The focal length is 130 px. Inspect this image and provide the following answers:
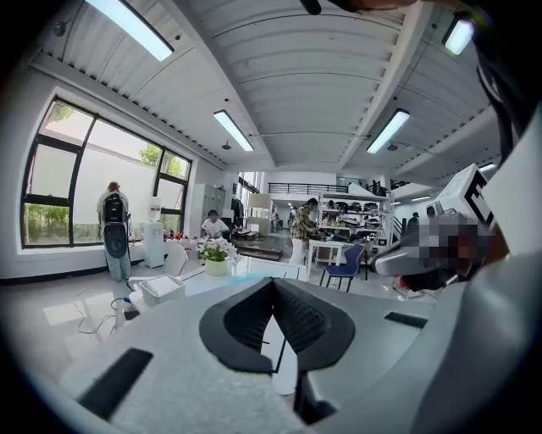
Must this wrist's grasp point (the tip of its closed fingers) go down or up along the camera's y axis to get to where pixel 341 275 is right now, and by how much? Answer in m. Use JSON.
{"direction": "down", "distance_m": 0.771}

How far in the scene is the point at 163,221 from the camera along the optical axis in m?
2.64

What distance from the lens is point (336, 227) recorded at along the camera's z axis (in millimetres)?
2906

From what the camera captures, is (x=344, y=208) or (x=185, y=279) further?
(x=344, y=208)

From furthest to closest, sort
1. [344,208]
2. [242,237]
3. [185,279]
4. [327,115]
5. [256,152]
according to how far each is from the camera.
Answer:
[242,237] → [256,152] → [344,208] → [327,115] → [185,279]

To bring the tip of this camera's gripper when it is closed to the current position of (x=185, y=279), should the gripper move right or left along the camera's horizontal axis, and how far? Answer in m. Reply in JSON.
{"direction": "left", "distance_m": 0.424}

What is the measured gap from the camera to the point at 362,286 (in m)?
1.85

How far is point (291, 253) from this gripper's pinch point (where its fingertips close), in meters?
3.75

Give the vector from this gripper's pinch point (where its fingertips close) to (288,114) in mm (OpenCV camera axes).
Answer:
(296, -1788, 1745)

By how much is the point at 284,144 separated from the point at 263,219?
10.439ft

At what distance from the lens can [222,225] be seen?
274.7 centimetres

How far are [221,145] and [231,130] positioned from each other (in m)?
1.37

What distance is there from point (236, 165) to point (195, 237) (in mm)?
2696

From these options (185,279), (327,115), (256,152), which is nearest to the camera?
(185,279)

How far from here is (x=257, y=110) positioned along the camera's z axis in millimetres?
1810

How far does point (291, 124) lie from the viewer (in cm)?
211.0

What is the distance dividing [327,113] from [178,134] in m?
3.11

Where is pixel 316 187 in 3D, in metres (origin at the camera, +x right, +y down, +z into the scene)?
(1.858, -1.107, 4.986)

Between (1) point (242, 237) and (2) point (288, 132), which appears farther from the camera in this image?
(1) point (242, 237)

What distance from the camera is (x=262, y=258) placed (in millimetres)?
3223

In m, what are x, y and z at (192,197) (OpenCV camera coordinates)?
(-2.061, -0.449, 3.067)

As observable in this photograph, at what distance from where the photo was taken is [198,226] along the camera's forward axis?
2988 mm

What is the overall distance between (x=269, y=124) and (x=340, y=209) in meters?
2.52

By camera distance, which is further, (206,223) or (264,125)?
(206,223)

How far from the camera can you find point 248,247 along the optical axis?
143.97 inches

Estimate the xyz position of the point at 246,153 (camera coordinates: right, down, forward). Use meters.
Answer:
(-0.721, -1.789, 3.503)

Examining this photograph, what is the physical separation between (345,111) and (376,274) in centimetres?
339.3
